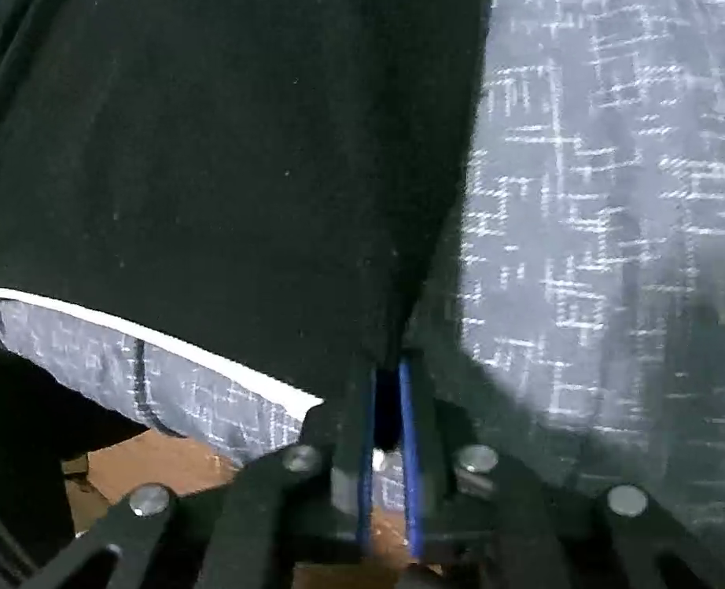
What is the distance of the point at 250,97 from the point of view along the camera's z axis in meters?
0.167

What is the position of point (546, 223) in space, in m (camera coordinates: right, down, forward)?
(0.050, -0.018, 0.124)

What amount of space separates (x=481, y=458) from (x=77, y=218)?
0.221 metres

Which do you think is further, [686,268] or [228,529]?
[686,268]

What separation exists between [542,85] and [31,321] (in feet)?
1.008

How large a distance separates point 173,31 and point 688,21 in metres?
0.211

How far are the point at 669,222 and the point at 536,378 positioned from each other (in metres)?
0.055

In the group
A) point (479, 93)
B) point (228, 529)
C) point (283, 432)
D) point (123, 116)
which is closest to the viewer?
point (228, 529)

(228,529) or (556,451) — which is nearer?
(228,529)

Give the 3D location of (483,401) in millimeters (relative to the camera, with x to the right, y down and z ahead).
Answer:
(34, 30, 131)

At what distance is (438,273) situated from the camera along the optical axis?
139 millimetres

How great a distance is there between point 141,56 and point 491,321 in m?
0.203

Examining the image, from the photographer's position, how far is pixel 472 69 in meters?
0.135

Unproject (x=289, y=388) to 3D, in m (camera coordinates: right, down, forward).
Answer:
(-0.022, 0.029, 0.144)

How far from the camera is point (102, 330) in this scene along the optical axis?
0.215 m

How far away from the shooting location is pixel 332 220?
150 mm

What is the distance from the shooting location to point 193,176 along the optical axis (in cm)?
17.9

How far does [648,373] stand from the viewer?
0.109 metres

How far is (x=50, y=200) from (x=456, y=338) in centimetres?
23.2

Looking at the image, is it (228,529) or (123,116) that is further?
(123,116)

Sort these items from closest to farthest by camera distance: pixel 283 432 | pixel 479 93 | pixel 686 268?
pixel 686 268, pixel 479 93, pixel 283 432

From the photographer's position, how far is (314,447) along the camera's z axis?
9.2cm

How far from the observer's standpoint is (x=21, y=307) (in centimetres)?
26.5
